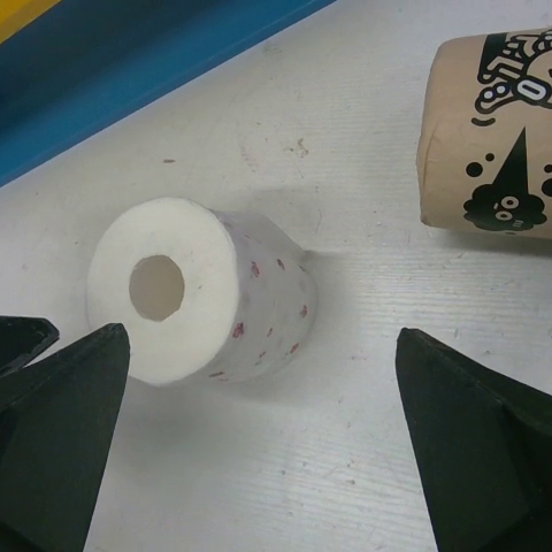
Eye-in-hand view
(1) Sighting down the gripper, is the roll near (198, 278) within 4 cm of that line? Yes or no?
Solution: no
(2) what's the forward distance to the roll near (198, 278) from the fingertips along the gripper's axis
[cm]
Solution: 9.3 cm
